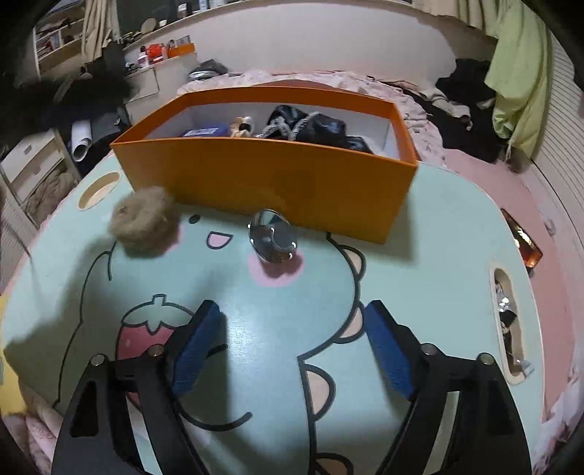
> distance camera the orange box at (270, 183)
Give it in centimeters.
Approximately 13.6 cm.
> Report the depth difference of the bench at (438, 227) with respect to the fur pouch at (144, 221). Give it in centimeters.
2.4 cm behind.
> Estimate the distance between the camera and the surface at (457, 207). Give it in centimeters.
Depth: 17.1 cm.
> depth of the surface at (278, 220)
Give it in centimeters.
I'd say 12.7 cm.
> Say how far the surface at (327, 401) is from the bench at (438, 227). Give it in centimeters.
Around 15.3 cm, point to point.
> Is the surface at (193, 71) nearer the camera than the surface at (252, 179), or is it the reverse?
That's the surface at (252, 179).
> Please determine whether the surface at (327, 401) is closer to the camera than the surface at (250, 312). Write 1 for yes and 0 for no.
1
